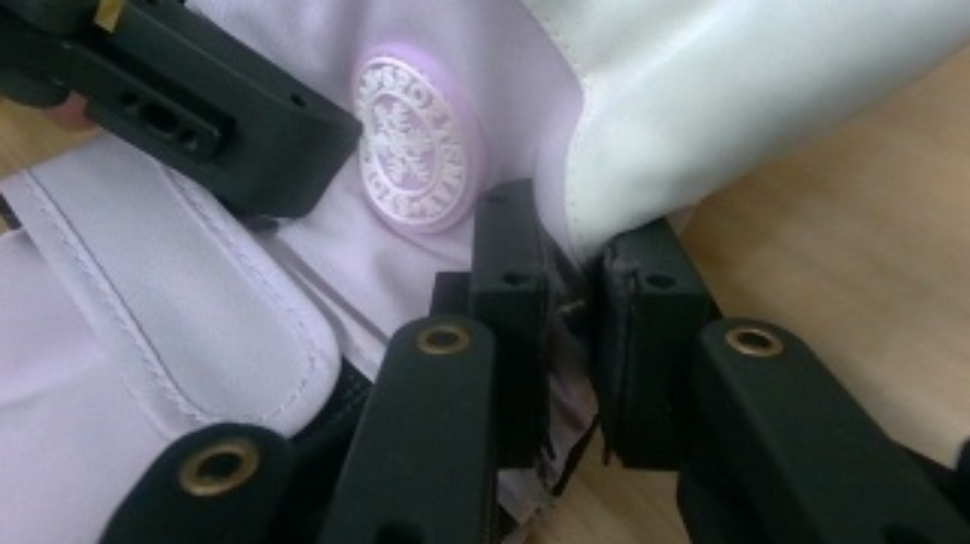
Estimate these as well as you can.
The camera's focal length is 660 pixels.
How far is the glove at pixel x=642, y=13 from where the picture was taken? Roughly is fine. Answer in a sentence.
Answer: Relative to the camera, the glove at pixel x=642, y=13 sits at a depth of 3 inches.
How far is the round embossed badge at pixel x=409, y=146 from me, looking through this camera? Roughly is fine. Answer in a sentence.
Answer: The round embossed badge at pixel x=409, y=146 sits 4 inches from the camera.
